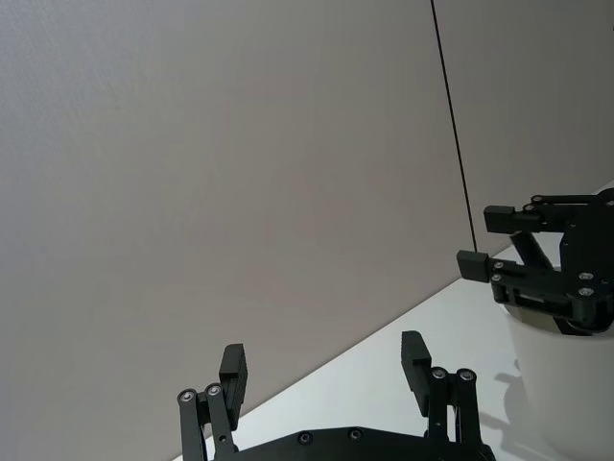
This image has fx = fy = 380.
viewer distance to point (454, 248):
50.5 cm.
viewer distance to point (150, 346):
34.1 cm.
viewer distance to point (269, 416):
37.7 cm.
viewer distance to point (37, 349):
30.1 cm.
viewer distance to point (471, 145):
49.5 cm.
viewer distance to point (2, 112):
27.3 cm.
